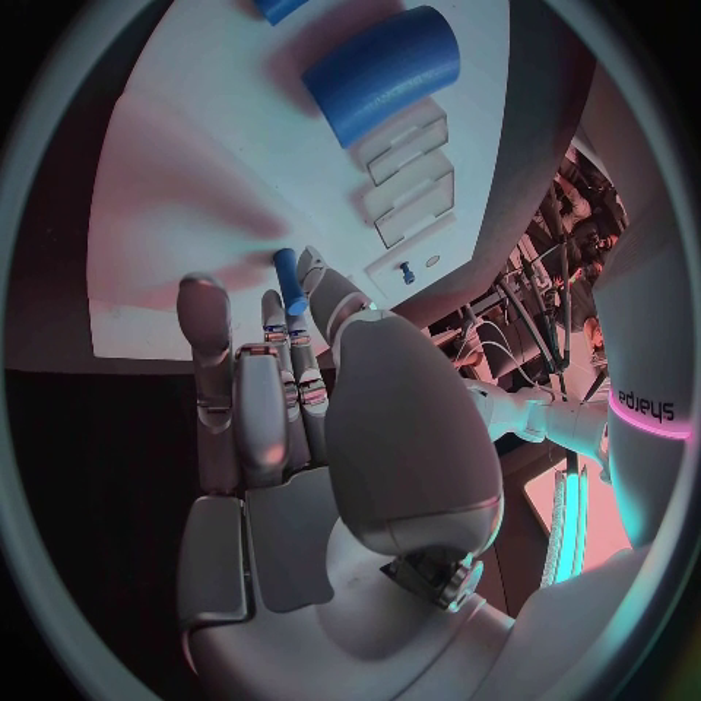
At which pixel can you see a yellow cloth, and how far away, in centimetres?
no yellow cloth visible
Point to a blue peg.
(286, 276)
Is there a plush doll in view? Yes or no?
no
